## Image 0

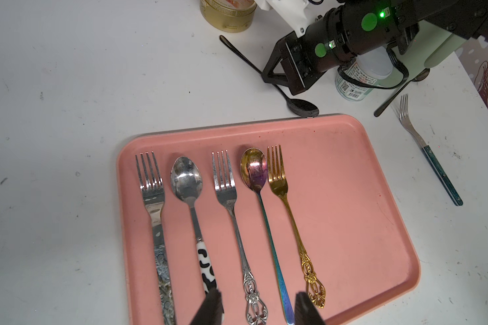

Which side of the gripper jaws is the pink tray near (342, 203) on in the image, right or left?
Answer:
right
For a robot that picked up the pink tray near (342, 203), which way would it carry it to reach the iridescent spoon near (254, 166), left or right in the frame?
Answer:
left
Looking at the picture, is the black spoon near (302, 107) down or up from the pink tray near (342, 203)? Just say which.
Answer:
up
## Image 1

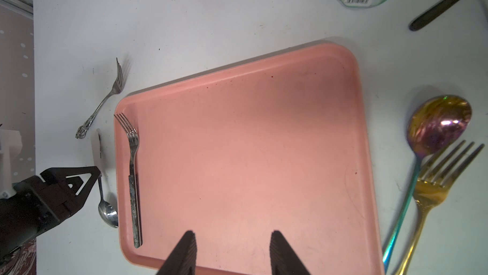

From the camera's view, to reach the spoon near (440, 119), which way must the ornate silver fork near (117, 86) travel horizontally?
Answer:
right
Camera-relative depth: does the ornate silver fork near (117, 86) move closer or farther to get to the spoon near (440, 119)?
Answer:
closer
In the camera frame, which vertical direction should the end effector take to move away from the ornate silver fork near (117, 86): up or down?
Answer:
down
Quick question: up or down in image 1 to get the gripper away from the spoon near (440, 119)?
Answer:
down
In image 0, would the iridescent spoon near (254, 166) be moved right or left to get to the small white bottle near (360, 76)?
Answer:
right
